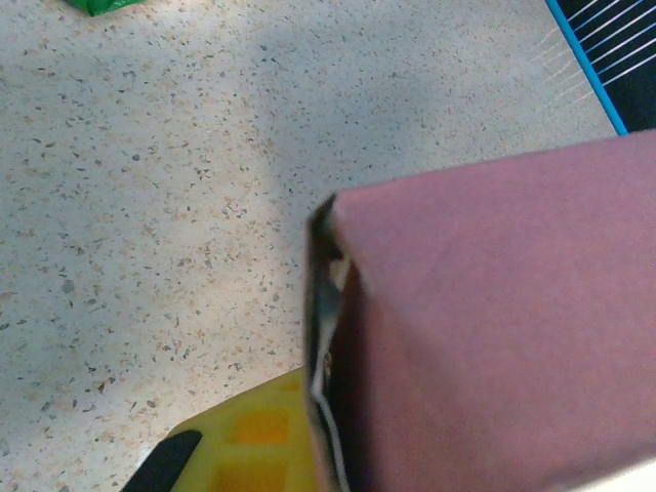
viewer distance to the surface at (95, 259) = 15.6 centimeters
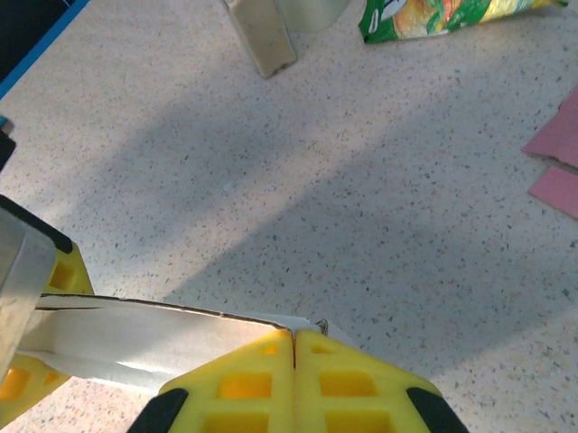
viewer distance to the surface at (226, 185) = 31.6 centimeters
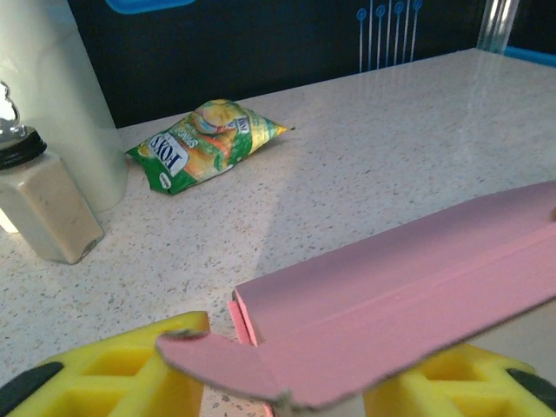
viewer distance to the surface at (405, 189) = 31.1 centimeters
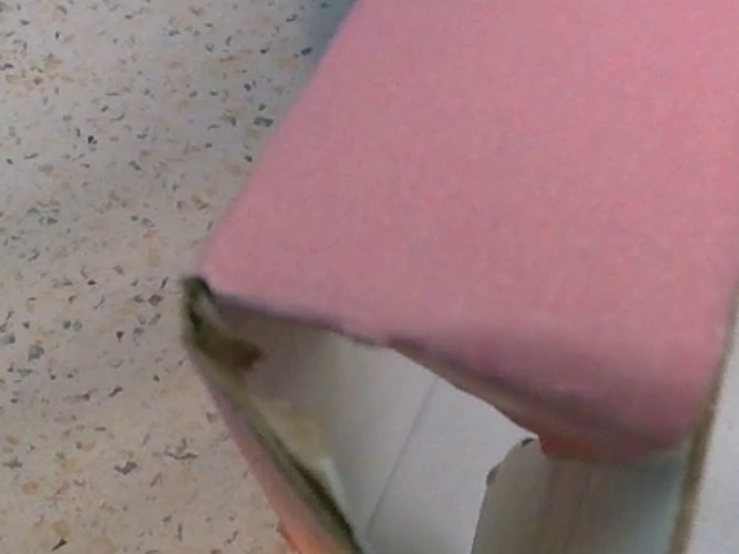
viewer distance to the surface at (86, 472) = 15.8 centimeters
